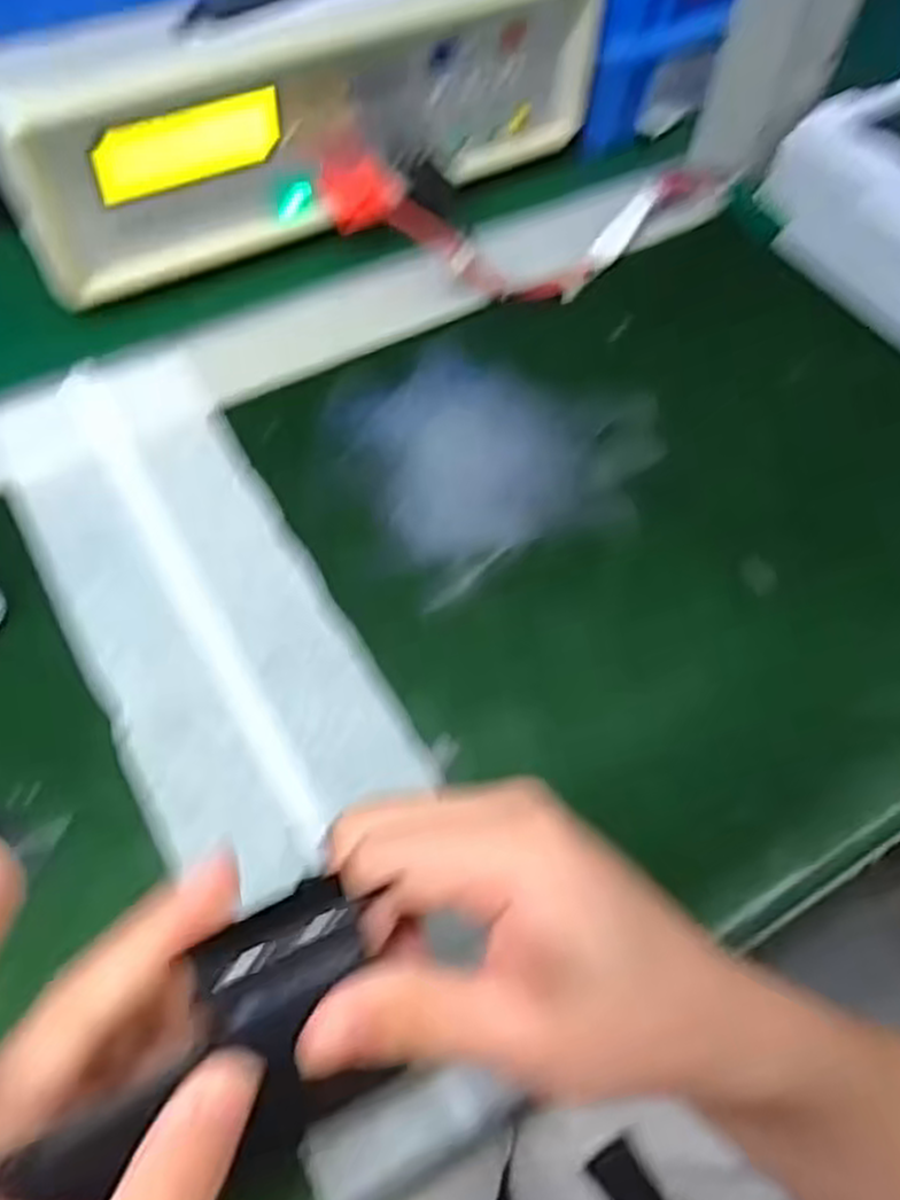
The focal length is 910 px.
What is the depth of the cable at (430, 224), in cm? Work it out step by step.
Edge pixels: (325, 148), (726, 189)
Actual size ≈ 20.3 cm
Size in pixels = √((726 - 325)² + (189 - 148)²) = 403 px
Depth = focal length × actual size / size in pixels = 910 × 20.3 / 403 = 45.8 cm
